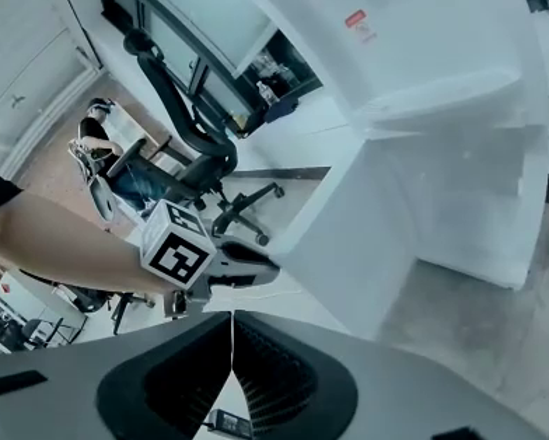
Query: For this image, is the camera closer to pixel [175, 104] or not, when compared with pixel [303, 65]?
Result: Yes
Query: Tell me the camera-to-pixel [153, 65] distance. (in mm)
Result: 713
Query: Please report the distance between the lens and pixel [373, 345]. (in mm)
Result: 76
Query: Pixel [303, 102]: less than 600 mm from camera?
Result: No
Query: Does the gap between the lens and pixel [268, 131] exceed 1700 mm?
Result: No
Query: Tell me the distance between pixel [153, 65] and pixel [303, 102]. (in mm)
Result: 774
